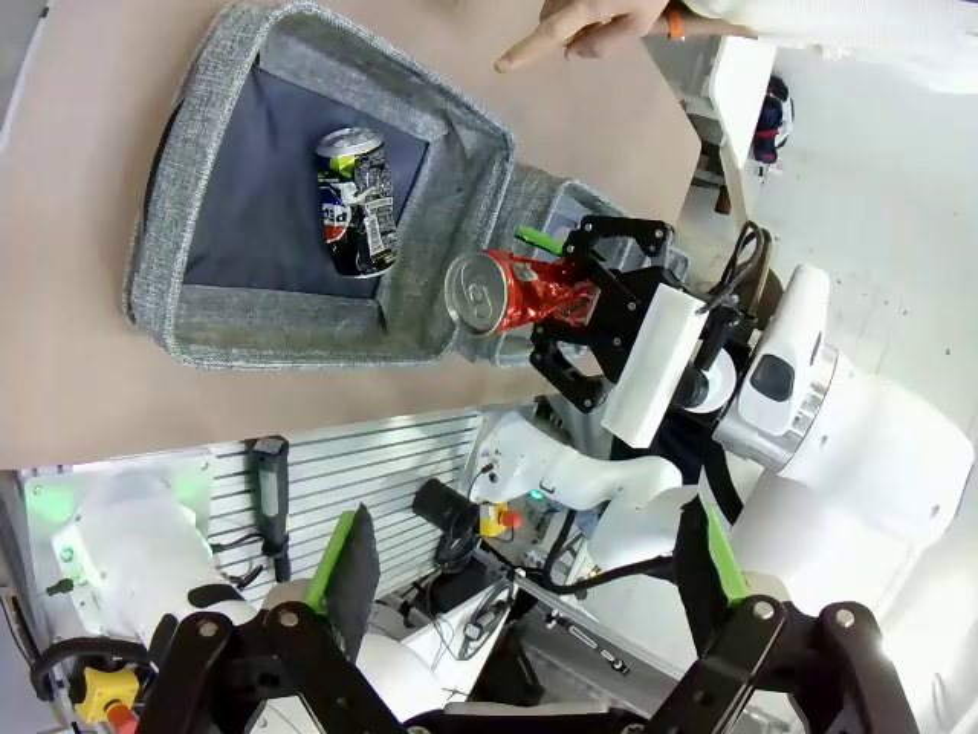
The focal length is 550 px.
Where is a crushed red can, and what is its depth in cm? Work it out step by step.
Location: (497, 291)
Endpoints: (517, 257), (524, 324)
Apparent size = √((524 - 517)² + (324 - 257)²) = 67 px
Real size ≈ 4.3 cm
Depth = focal length · real size / apparent size = 550 · 4.3 / 67 = 35.3 cm
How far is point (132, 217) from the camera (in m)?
0.29
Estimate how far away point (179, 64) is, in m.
0.27
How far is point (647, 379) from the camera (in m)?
0.25
